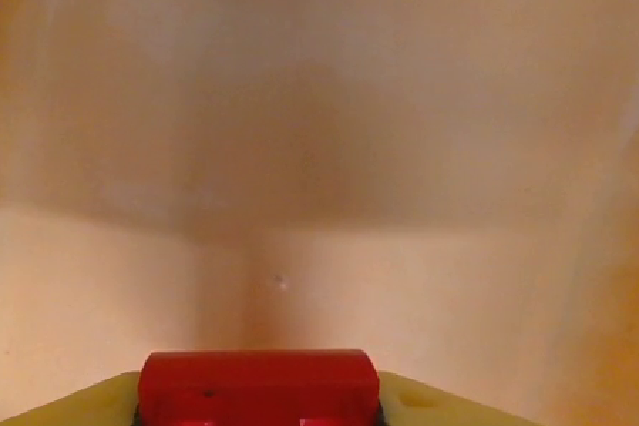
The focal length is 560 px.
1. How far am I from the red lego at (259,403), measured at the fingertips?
20 millimetres
